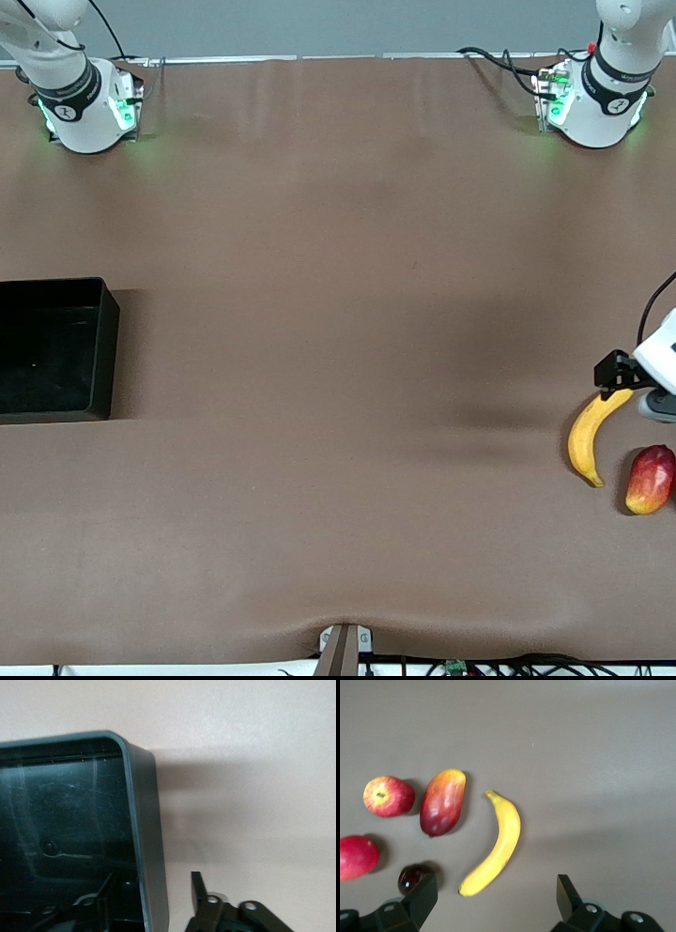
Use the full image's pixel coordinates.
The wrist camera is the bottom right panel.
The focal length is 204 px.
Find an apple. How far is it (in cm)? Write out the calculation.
Location: (388, 795)
Endpoints: (389, 776), (389, 816)
Size in the image = 816 − 776 = 40 px
Real size ≈ 6.5 cm
Distance from the camera = focal length × real size / size in the image = 204 × 6.5 / 40 = 33.1 cm
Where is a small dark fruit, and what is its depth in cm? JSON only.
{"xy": [411, 877], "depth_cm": 33.1}
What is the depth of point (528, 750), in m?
0.375
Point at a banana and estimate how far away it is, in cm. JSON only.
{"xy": [497, 843], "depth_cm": 34.4}
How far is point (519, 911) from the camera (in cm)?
37.5
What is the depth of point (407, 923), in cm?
8.5
